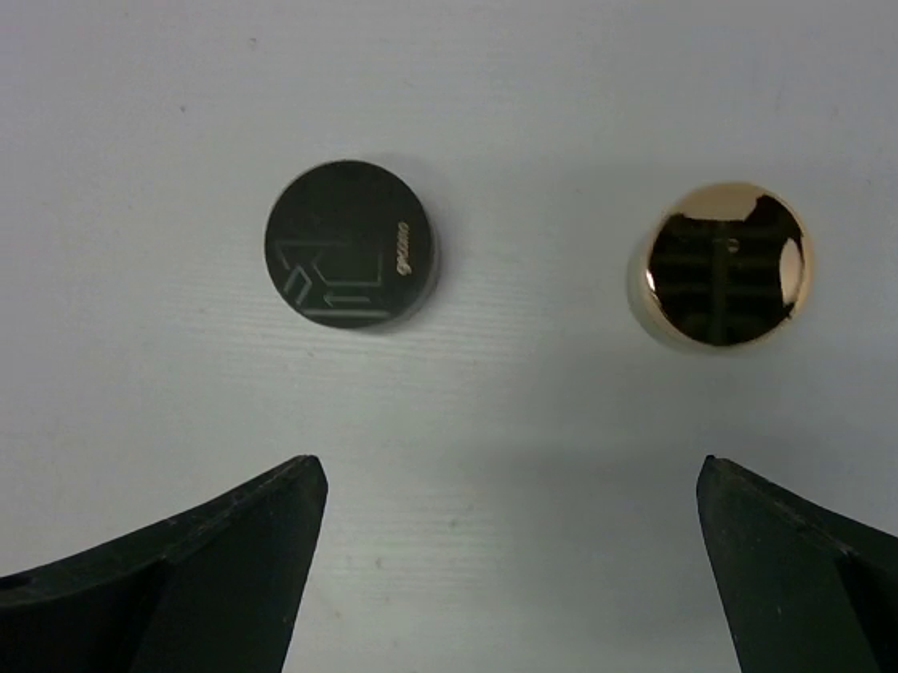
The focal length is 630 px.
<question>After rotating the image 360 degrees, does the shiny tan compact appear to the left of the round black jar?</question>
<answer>no</answer>
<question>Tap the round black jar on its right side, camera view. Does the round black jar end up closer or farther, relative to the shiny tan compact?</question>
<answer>farther</answer>
